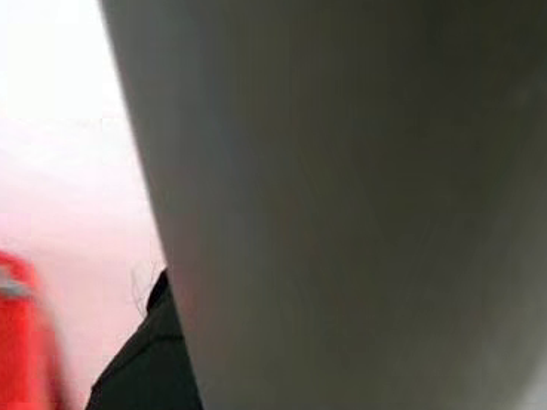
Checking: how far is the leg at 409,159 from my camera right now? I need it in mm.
53mm.
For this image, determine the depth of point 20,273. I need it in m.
0.606m.
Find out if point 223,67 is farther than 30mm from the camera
Yes.
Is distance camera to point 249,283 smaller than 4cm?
No.
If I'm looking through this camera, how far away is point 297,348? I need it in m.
0.063m.
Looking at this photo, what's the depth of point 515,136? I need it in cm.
5.2cm.
